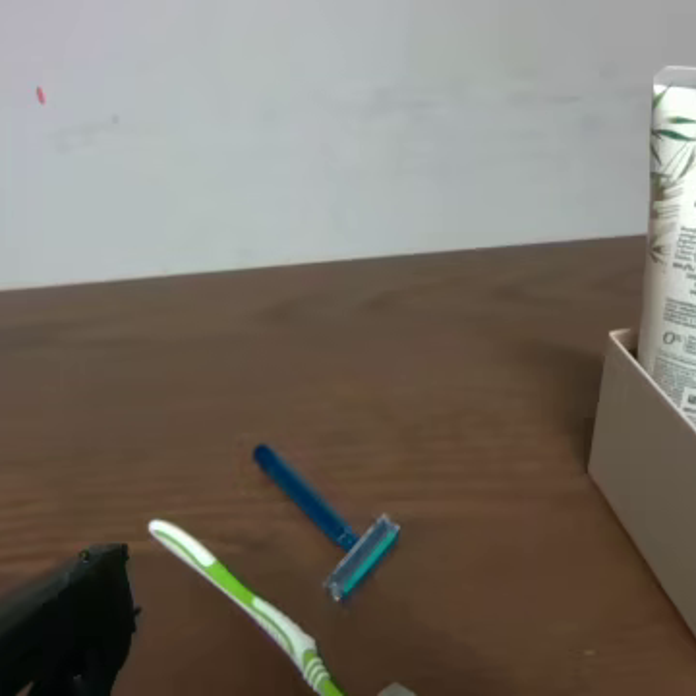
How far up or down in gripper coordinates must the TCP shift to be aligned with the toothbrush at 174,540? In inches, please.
down 5.8 inches

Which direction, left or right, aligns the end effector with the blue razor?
left

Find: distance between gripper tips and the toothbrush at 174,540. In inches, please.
9.9 inches

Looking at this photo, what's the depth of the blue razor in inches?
11.9 inches

